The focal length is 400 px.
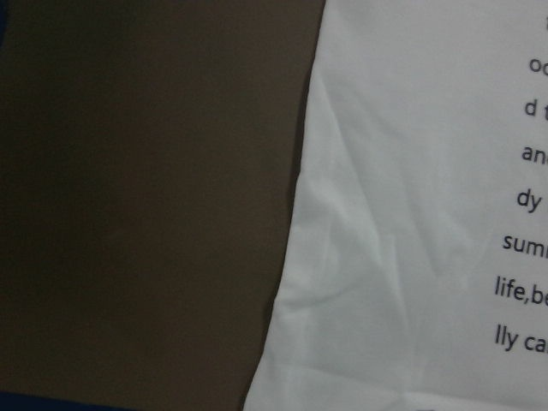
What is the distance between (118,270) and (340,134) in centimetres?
11.5

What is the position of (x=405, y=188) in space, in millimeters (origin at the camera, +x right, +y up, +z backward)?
(61, 9, -186)

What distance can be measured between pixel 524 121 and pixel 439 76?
49 millimetres

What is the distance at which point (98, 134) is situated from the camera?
0.170m

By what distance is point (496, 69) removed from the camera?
0.194 m

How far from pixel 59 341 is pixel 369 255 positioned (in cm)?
13.9

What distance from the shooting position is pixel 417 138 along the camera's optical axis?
0.615ft

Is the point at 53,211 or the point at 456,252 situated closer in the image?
the point at 53,211

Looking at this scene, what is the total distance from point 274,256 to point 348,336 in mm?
50

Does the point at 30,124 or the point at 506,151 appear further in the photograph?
the point at 506,151

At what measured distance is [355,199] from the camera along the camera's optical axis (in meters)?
0.183

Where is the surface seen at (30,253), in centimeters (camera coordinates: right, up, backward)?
(-10.2, -1.9, -16.6)

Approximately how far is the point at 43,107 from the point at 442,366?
0.696ft

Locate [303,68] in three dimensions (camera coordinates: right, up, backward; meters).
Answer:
(0.013, 0.064, -0.182)

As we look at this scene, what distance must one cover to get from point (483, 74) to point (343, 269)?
11.7 centimetres

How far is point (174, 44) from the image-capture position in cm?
17.6

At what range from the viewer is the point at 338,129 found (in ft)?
0.600

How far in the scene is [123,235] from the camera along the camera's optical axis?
17.1cm

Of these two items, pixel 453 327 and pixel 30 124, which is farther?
pixel 453 327

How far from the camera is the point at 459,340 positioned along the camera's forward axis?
18.8cm

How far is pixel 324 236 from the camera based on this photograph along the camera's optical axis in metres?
0.181
